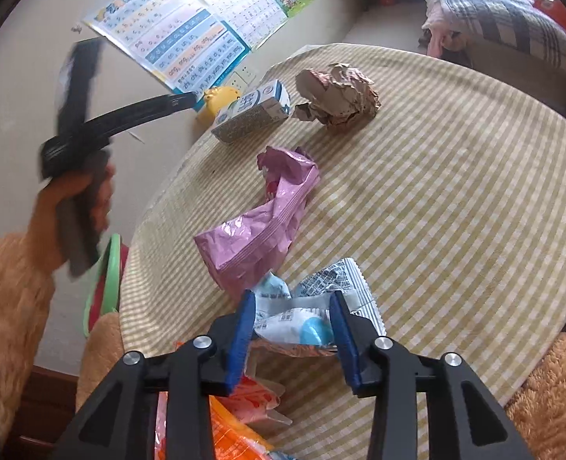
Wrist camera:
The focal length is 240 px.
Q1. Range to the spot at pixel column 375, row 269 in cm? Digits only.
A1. 15.2

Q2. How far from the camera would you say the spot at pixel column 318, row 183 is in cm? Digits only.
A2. 20.8

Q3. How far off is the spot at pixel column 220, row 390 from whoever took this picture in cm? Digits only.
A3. 6.2

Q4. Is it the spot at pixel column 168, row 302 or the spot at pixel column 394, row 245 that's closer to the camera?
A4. spot at pixel column 394, row 245

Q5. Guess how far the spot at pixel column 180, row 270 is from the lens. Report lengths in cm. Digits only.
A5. 27.6

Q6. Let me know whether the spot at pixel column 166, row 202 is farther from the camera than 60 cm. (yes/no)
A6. no

